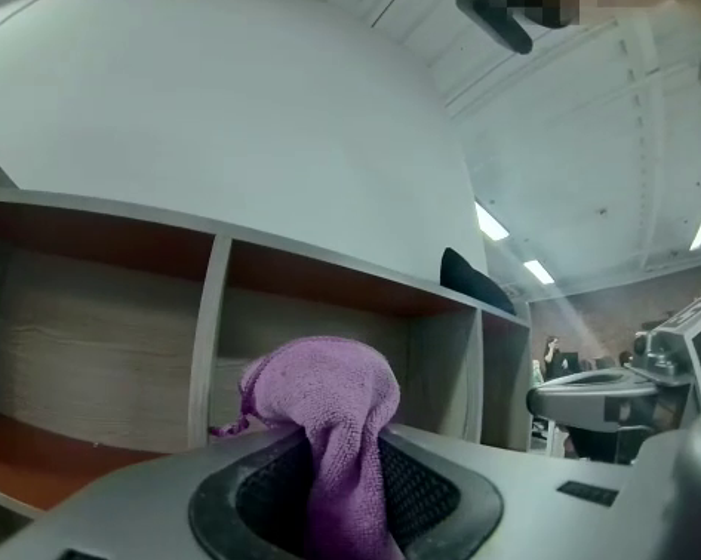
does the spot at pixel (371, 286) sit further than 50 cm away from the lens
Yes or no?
no

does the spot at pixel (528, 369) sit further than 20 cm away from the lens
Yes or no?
yes

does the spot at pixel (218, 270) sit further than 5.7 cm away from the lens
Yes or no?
yes

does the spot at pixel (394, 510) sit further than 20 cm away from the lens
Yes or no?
no

